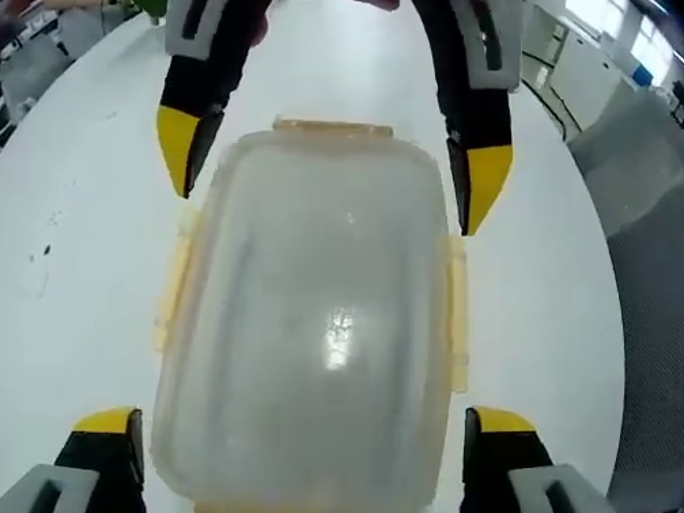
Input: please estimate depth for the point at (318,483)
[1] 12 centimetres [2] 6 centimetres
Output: 1
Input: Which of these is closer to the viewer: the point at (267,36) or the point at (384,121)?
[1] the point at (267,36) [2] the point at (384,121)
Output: 2
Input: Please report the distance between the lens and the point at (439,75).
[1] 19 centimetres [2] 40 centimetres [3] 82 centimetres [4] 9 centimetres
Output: 4
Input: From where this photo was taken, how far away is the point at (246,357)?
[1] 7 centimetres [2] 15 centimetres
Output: 2
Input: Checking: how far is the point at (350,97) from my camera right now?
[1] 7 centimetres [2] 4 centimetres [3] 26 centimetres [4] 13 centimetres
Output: 3
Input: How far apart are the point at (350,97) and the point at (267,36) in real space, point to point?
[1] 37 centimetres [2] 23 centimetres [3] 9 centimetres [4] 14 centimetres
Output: 2
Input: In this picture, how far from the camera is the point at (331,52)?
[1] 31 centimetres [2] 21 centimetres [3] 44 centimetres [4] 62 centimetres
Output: 1
